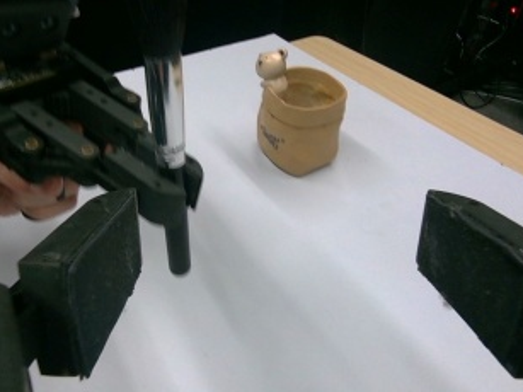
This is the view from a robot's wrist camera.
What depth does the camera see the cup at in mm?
~302 mm
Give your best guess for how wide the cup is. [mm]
~78 mm
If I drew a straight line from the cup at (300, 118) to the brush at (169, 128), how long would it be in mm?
~175 mm
